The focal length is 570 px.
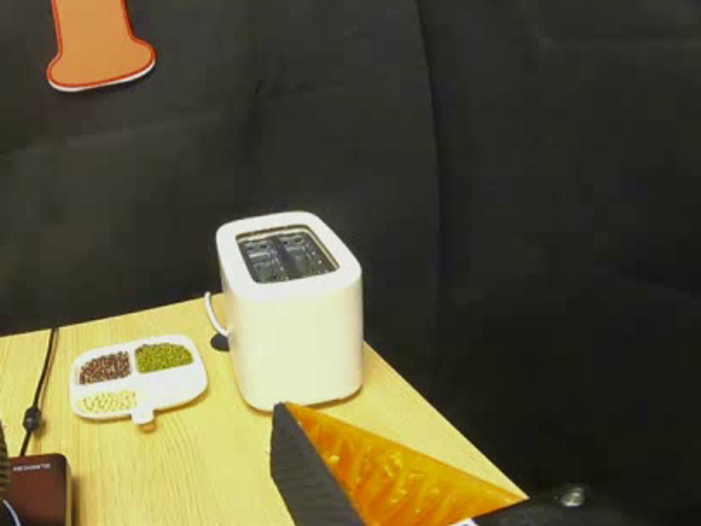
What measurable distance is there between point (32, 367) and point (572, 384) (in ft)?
2.702

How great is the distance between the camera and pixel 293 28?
0.771 meters

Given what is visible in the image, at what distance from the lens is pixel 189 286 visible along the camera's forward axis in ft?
2.764

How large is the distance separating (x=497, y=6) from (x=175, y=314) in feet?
2.356

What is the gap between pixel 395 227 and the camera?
0.960m

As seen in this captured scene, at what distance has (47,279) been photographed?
2.436 ft

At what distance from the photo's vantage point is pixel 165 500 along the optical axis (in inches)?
15.91

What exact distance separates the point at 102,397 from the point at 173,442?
0.372 feet

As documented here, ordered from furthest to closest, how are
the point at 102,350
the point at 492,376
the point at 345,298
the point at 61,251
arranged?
the point at 492,376, the point at 61,251, the point at 102,350, the point at 345,298

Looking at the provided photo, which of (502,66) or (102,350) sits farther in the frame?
(502,66)

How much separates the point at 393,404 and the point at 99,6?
0.682m

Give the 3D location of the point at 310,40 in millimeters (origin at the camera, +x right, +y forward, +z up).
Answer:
(-43, 789, 378)

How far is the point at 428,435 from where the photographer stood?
467mm

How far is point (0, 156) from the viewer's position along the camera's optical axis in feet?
2.124

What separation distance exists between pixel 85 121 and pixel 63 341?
1.161 ft

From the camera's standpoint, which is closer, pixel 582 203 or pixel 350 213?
pixel 582 203

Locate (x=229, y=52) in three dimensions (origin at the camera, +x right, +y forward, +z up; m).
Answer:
(-0.162, 0.741, 0.345)

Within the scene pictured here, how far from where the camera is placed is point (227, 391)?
1.799ft

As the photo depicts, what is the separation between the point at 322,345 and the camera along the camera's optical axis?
0.477 metres

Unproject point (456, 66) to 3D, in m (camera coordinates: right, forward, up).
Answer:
(0.199, 0.877, 0.352)

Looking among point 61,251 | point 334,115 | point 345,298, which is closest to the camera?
point 345,298

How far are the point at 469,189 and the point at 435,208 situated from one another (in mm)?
79

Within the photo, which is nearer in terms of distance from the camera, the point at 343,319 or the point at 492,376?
the point at 343,319
